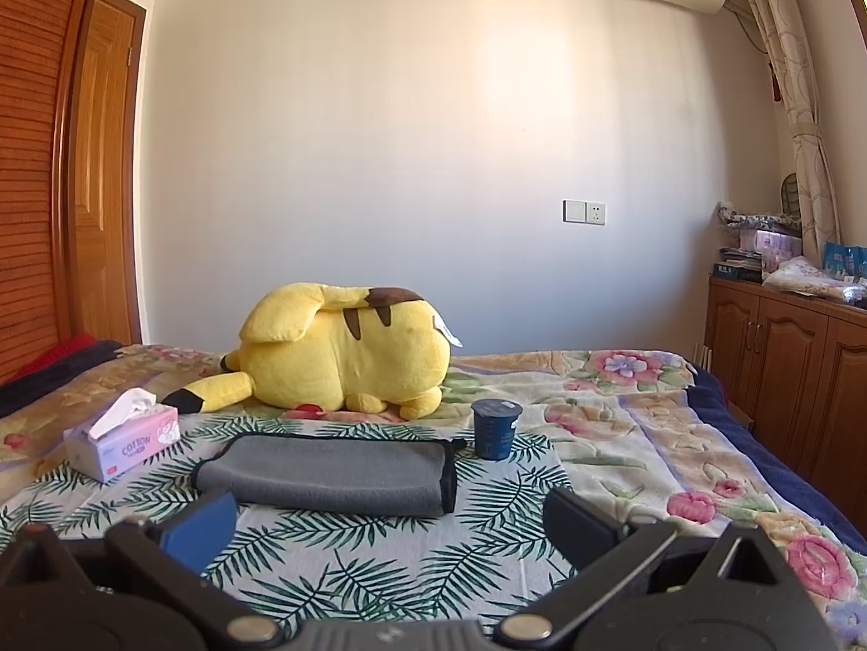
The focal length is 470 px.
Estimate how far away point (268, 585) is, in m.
0.36
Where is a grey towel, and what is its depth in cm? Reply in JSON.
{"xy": [359, 476], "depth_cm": 52.7}
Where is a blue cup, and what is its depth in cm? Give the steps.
Location: (496, 416)
Opposite edges: (497, 398), (497, 460)
Size in pixels = 460 - 398 = 62 px
Physical size ≈ 8.0 cm
Distance = focal length × physical size / size in pixels = 470 × 8.0 / 62 = 60.6 cm
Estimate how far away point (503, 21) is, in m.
1.40
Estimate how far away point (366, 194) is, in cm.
169.8
